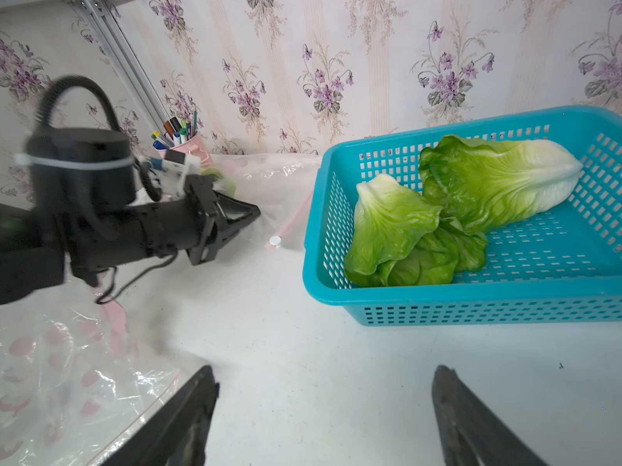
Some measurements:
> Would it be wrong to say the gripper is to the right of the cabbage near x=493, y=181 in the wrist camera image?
yes
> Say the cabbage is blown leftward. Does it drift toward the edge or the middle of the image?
the middle
